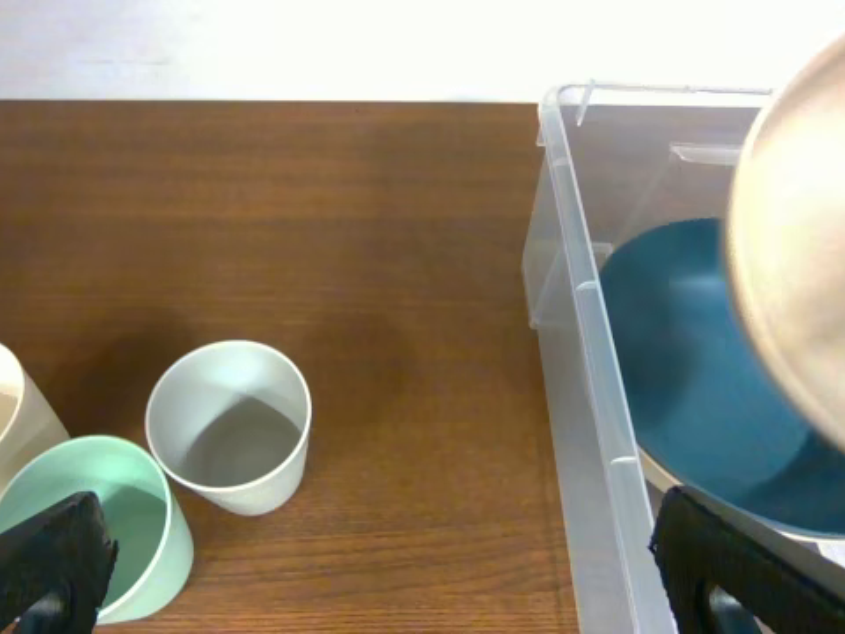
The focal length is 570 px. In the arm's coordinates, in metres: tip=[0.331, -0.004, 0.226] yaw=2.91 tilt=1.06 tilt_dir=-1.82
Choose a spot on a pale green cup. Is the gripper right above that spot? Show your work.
Pale green cup: at (95, 464)
Where the gripper would land: below the image
Offset right in the image ≈ -0.136 m
Offset up in the image ≈ 0.072 m
Image right, in the arm's axes = (cos(yaw), sin(yaw)) = (cos(2.91), sin(2.91)) = (-0.973, 0.230)
Image up, in the arm's axes = (-sin(yaw), cos(yaw)) = (-0.230, -0.973)
Move = offset right · image right + offset up · image up = -0.136 · (-0.973, 0.230) + 0.072 · (-0.230, -0.973) = (0.116, -0.101) m
Goal = tip + move = (0.331, -0.004) + (0.116, -0.101) = (0.447, -0.105) m
Distance to move = √(0.116² + (-0.101)²) = 0.154 m
Lined up (within 0.02 m)? 0.154 ≥ 0.02, so no
